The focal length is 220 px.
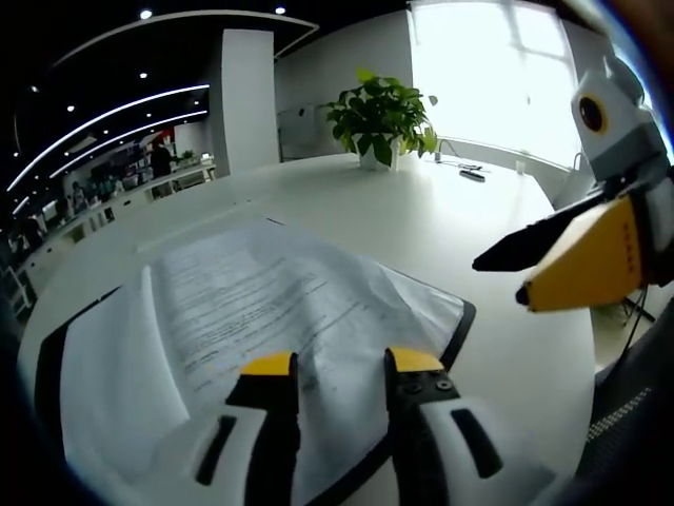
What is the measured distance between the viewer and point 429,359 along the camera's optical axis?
0.09 m

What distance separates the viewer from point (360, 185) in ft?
1.71

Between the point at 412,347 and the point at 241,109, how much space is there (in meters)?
2.94

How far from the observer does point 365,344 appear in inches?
4.89

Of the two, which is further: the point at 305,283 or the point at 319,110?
the point at 319,110

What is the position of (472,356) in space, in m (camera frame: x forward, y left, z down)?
(0.118, -0.090, 0.070)

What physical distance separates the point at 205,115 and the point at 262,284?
7.02 meters

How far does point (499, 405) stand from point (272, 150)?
10.212 ft

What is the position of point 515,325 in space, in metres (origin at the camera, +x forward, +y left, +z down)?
(0.133, -0.145, 0.060)

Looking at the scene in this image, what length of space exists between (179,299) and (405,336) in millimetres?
188

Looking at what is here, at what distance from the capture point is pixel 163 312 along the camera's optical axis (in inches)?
5.66

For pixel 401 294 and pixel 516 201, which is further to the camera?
pixel 516 201

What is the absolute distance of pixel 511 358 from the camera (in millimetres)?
108

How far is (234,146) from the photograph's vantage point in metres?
2.24

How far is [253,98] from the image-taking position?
2115 mm

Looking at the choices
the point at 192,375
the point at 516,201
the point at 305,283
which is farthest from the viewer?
the point at 516,201

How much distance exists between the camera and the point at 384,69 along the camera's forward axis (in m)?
1.87

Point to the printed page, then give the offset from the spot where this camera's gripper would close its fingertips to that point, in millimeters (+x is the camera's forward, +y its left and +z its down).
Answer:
(264, 296), offset (52, 63, -23)
